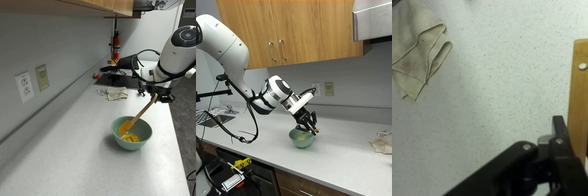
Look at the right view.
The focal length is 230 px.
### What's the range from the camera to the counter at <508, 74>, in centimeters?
37.2 cm

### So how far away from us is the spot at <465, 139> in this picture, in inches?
15.3 in

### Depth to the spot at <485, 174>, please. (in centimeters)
10.1 cm

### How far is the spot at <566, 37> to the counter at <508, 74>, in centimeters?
10.6 cm

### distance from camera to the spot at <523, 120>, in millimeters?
344 mm

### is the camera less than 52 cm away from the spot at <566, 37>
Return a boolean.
True

